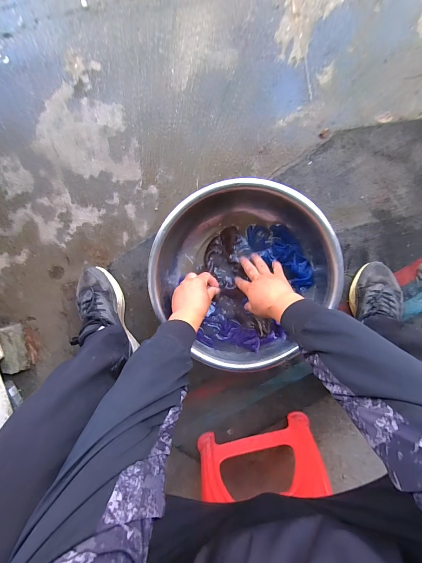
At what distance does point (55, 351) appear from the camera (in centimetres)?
77.6

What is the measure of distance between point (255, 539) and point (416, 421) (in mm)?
179

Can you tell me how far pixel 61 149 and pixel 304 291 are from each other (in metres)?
0.694

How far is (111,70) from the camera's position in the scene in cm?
65.5

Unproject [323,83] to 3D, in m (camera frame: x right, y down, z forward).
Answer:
(0.266, -0.468, 0.648)

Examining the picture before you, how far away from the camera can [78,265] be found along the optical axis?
0.726m

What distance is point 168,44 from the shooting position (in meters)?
0.645

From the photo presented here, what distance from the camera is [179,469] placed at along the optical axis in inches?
30.60

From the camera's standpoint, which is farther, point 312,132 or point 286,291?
point 312,132

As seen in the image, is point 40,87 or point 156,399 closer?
point 156,399

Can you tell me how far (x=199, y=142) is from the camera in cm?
66.9

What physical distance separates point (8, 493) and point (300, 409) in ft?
2.153

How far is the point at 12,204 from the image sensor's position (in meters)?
0.701

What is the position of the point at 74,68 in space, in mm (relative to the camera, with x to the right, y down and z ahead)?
(-328, -513, 661)

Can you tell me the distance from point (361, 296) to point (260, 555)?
0.577 m

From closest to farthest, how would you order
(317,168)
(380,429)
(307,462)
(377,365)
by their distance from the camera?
(380,429)
(377,365)
(307,462)
(317,168)

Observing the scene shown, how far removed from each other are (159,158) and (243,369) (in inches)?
21.29

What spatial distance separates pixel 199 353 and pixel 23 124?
70.0 centimetres

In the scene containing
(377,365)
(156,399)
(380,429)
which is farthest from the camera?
(156,399)

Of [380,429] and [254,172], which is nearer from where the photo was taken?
[380,429]

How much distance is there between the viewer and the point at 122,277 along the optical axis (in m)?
0.721

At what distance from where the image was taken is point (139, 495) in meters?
0.242

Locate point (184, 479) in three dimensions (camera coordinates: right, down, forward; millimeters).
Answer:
(-74, 556, 773)
